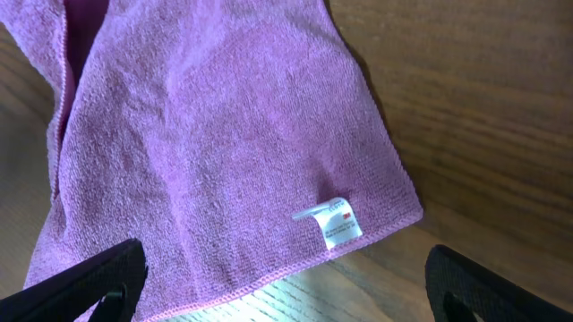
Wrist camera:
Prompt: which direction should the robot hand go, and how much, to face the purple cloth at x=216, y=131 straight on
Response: 4.3 centimetres left, 1.2 centimetres up

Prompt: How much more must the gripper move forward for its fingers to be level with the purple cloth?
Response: 10.1 centimetres

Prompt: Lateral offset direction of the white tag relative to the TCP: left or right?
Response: right

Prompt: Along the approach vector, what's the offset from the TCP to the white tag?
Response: 5.4 centimetres

